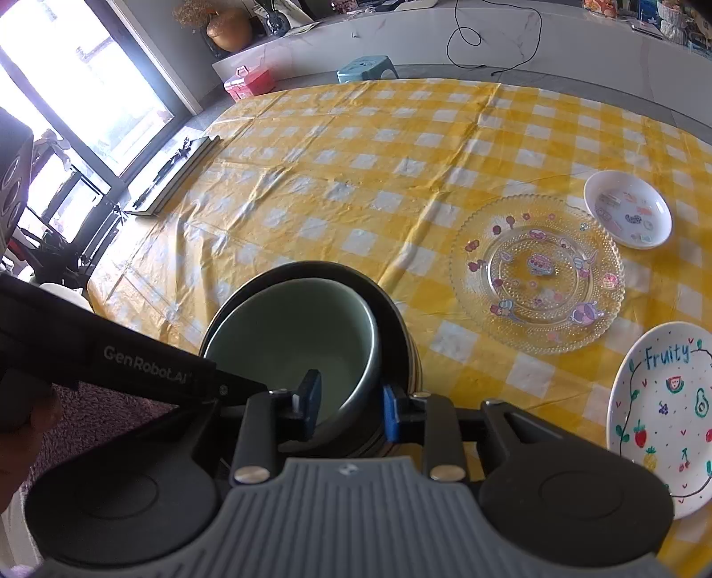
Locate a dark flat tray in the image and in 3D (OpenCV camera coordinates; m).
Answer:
(174, 178), at (-0.340, -0.233, 0.548)

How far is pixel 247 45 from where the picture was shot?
1.737m

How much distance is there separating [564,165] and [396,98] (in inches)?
11.02

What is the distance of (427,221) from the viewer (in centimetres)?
30.6

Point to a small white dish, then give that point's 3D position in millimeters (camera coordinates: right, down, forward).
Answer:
[628,209], at (263, -85, 226)

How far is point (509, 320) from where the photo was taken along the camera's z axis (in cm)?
22.9

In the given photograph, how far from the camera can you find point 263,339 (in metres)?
0.176

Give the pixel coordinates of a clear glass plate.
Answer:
(536, 274)

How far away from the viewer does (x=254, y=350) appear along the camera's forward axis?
0.574 ft

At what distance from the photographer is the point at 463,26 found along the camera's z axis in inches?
39.29

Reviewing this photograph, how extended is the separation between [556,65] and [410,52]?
0.687 metres

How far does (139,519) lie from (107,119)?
2908 mm

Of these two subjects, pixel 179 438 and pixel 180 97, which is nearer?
pixel 179 438

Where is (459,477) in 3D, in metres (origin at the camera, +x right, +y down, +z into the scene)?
(0.021, 0.034, 0.054)

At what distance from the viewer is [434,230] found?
11.67 inches

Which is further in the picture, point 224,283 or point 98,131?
point 98,131

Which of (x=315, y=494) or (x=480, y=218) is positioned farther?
(x=480, y=218)

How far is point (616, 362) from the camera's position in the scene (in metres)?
0.183

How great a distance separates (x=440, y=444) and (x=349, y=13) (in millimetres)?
1999

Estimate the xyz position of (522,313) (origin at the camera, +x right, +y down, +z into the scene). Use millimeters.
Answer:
(130, 11, 228)
